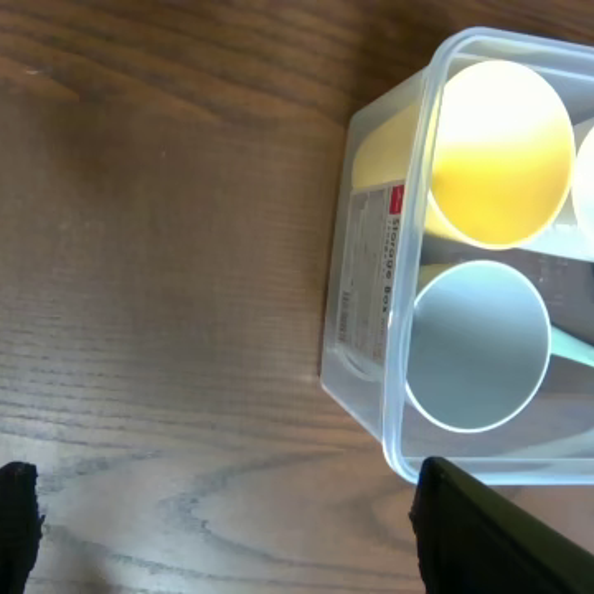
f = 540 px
Input: How far the fingers are from the yellow cup @ (502, 164)? Give it in m. Leave out the unit.
Output: 0.230
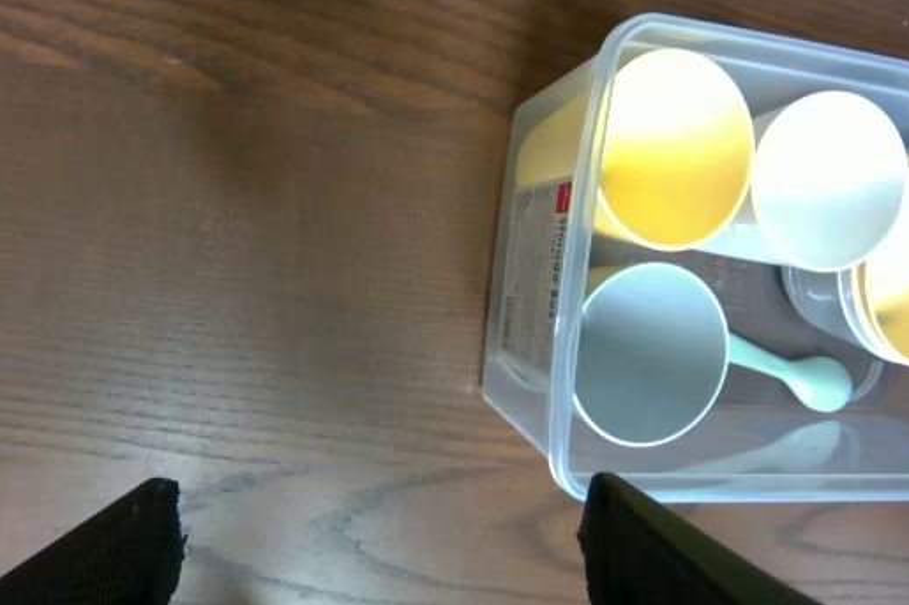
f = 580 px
Input: How far the fingers are from the yellow cup @ (676, 161)? Give it in m. Leave out the unit.
Output: 0.231
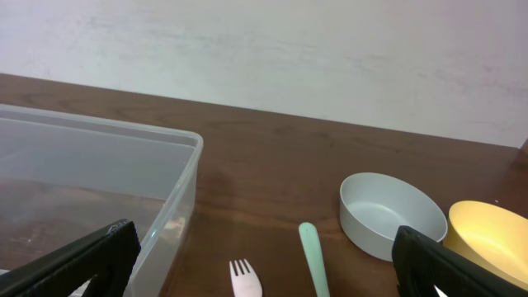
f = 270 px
Input: How far the fingers are from the container @ (384, 205)? Give it in m. Leave out the unit.
Output: 0.322
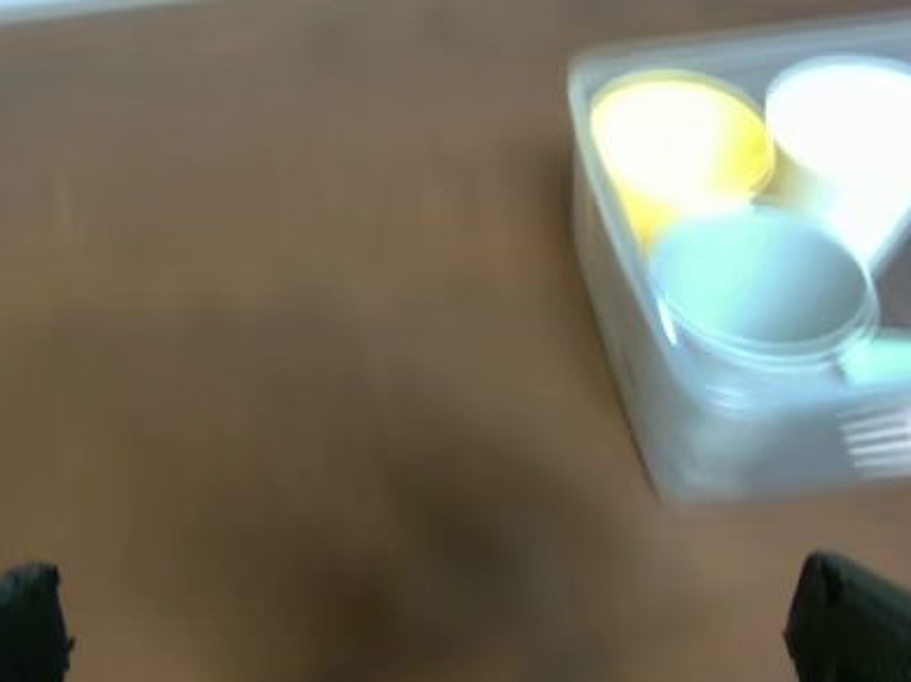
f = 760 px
Input: How far the fingers are from the yellow bowl @ (683, 143)? Give it in m. Leave out the unit.
Output: 0.306
